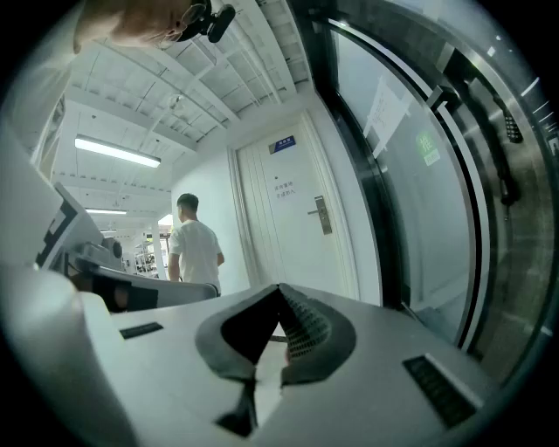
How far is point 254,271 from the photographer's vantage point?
4.599 feet

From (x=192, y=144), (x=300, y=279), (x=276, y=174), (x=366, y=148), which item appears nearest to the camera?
(x=366, y=148)

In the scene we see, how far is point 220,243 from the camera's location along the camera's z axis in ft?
5.117

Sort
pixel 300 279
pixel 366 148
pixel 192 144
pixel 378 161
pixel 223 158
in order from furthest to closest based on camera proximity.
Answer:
pixel 192 144, pixel 223 158, pixel 300 279, pixel 366 148, pixel 378 161

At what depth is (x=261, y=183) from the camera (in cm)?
144.1

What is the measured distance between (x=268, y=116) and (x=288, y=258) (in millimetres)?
1742

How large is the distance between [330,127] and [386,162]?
0.732m

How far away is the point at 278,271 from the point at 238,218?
0.736 meters

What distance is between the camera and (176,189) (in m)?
2.064

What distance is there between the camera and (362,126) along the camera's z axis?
33.48 inches

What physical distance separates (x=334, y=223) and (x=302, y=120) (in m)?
1.192

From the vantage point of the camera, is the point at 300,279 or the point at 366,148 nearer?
the point at 366,148

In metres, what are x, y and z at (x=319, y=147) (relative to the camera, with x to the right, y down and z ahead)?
(0.392, -0.728, 1.177)

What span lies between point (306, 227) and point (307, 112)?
1315 mm

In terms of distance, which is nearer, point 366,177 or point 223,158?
point 366,177

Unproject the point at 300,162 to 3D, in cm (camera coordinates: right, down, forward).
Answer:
(22.0, -60.8, 128.5)

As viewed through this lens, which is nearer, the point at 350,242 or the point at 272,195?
the point at 350,242

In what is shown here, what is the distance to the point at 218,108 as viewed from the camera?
4.514 ft

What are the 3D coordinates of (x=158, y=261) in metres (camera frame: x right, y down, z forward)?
(-3.604, 1.188, 3.033)

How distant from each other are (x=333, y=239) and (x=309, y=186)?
55.0cm

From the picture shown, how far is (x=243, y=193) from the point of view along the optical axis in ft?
4.980

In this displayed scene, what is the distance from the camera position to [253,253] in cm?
142.1

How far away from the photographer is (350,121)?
38.19 inches
